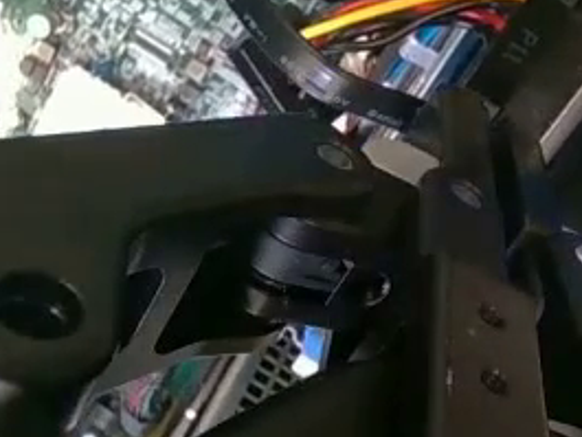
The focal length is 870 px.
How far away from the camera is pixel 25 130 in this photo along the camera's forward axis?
35.7cm

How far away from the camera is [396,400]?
0.274 ft

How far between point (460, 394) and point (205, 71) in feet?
0.846

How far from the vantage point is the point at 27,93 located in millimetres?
349

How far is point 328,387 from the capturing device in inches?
3.34

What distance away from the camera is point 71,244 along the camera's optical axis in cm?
8.3

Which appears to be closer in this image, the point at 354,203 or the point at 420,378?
the point at 420,378

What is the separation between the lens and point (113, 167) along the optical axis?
0.094 m

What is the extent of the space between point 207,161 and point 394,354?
30 mm

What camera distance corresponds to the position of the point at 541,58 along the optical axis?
6.21 inches

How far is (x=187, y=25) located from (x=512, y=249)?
0.746 ft

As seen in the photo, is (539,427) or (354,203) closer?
(539,427)

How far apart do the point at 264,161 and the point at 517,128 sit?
54 millimetres

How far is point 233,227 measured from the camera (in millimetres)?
100

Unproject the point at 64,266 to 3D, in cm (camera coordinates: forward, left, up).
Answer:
(8.0, 1.9, -0.4)

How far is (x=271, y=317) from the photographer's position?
0.364 feet

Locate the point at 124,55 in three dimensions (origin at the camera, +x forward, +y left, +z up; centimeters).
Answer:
(33.1, 6.0, 6.0)

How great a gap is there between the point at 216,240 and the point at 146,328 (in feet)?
0.040

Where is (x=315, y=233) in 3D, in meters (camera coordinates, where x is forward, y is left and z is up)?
(0.105, -0.003, -0.002)
